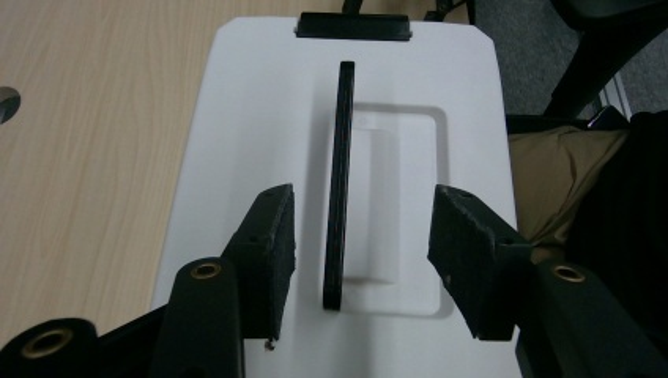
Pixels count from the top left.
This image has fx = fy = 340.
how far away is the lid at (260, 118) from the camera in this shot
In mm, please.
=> 194
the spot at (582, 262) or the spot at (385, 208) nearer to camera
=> spot at (385, 208)
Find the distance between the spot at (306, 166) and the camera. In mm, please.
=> 184
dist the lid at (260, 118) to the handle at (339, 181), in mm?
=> 67
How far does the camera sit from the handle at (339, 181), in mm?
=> 158
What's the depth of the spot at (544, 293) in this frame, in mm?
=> 65
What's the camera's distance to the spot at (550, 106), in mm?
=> 582
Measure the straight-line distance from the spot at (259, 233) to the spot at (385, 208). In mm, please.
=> 108
